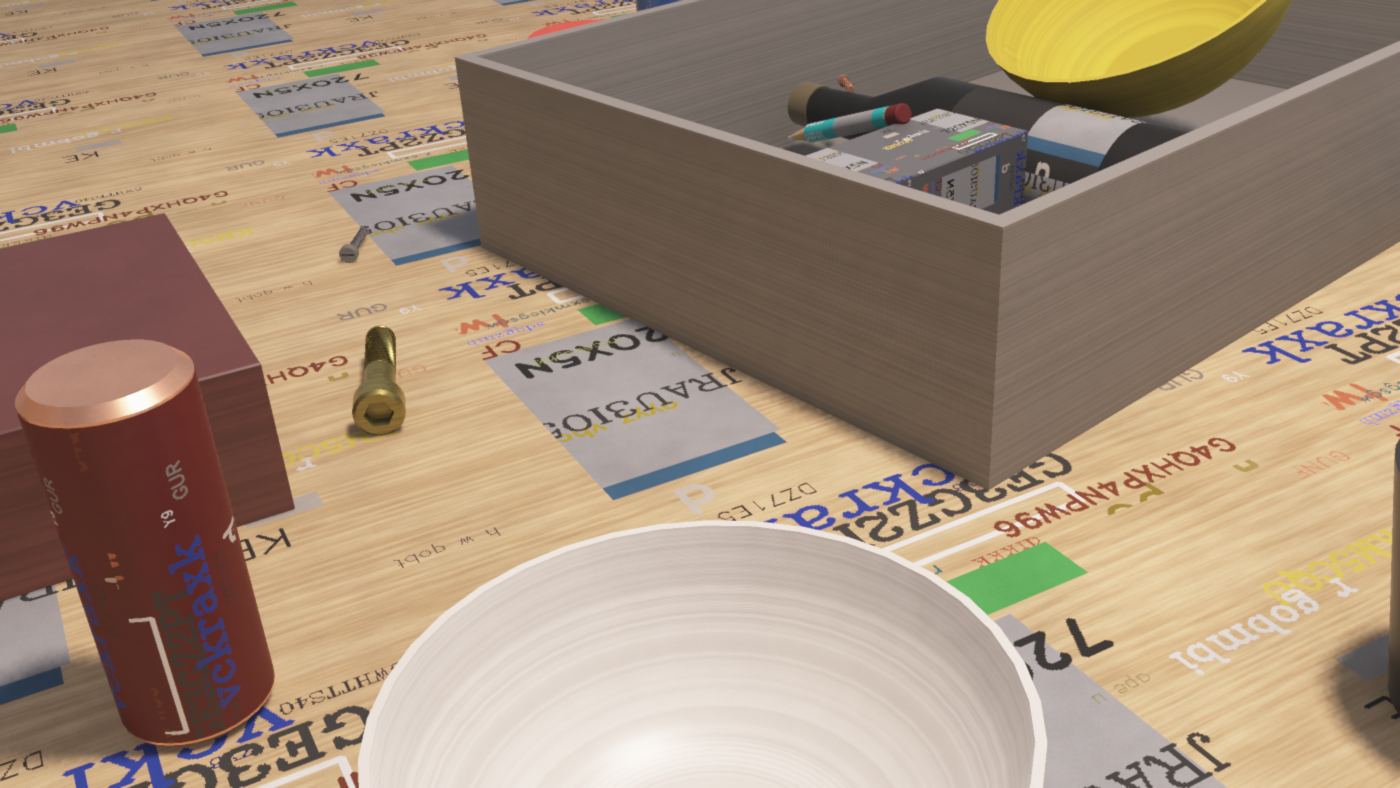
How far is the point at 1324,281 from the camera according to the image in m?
0.73

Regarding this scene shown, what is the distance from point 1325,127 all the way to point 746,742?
446 millimetres

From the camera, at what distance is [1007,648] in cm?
39.1

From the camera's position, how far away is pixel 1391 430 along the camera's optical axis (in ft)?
1.99

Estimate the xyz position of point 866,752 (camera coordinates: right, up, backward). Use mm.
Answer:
(52, -113, -430)

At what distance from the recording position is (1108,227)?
1.884 ft

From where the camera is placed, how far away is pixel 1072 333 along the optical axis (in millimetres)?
584

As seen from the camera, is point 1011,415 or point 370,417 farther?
point 370,417

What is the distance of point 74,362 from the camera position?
0.43 meters

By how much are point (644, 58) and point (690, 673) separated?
0.52 meters

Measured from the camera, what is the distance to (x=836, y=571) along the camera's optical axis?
1.463 feet

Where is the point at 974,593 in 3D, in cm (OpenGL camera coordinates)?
(10.5, -7.6, -52.0)

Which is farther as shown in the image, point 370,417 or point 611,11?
point 611,11

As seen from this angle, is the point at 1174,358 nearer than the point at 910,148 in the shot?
Yes

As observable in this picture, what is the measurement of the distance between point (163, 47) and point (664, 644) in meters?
1.14

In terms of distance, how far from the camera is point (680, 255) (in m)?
0.69

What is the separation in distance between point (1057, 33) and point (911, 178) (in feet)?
0.85
